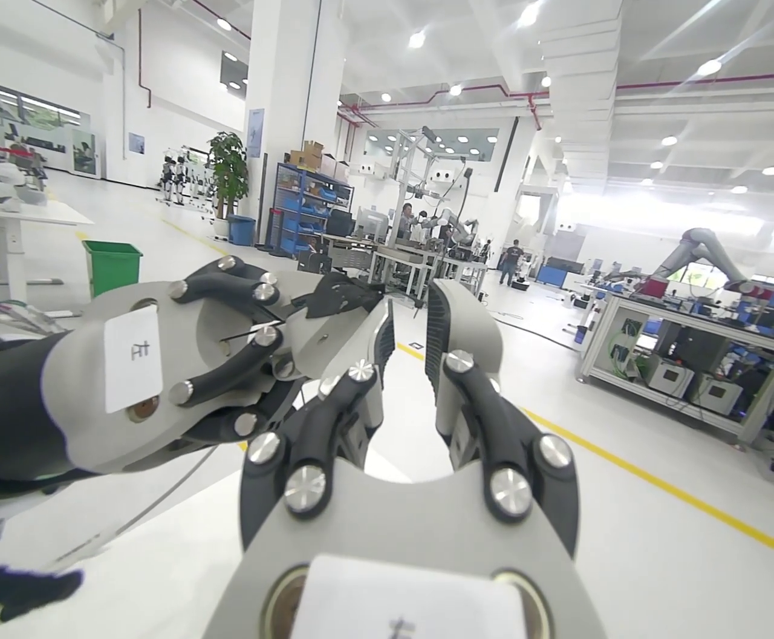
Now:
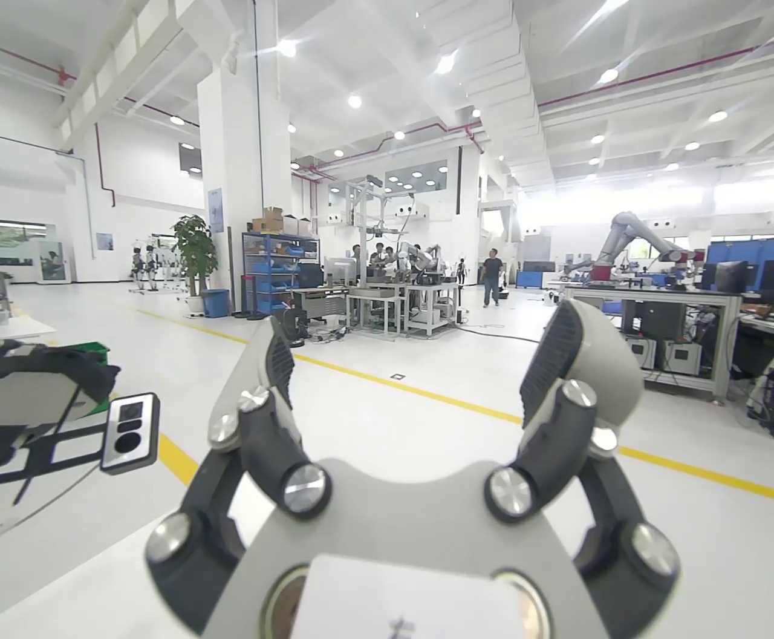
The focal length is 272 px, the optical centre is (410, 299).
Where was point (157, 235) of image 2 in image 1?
[188, 147]
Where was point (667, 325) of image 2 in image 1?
[704, 358]
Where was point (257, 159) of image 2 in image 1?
[304, 85]
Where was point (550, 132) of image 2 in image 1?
[620, 121]
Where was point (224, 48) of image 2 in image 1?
out of view
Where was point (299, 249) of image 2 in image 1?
[331, 192]
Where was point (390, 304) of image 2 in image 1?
[416, 270]
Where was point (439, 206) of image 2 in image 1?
[478, 179]
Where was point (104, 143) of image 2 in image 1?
[146, 35]
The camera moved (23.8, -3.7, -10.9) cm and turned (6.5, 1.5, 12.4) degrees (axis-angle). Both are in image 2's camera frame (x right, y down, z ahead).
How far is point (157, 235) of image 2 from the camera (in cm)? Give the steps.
Match in image 1: (188, 147)
Lens distortion: small
Corrected for the turn = (188, 147) rotated by (-6.5, -1.5, -12.4) degrees = (163, 232)
Shift in x = 163 - 157 = 6 px, too small to triangulate
Depth by eye ≈ 714.4 cm
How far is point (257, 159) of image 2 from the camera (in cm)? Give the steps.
Match in image 1: (304, 85)
Lens distortion: small
Corrected for the turn = (304, 85) rotated by (-6.5, -1.5, -12.4) degrees = (266, 155)
Shift in x = 266 - 257 = 9 px, too small to triangulate
Depth by eye ≈ 525.0 cm
